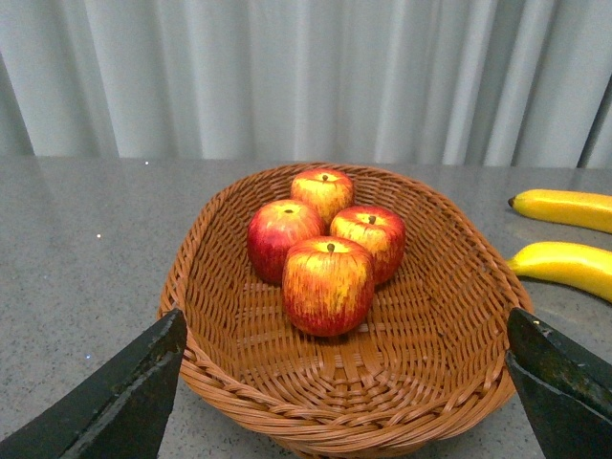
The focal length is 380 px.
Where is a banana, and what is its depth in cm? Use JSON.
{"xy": [583, 209], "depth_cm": 45.2}
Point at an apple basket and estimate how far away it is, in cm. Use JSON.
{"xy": [417, 375], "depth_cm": 25.2}
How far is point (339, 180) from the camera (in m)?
0.39
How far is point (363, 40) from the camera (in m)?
0.60
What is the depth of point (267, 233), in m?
0.31
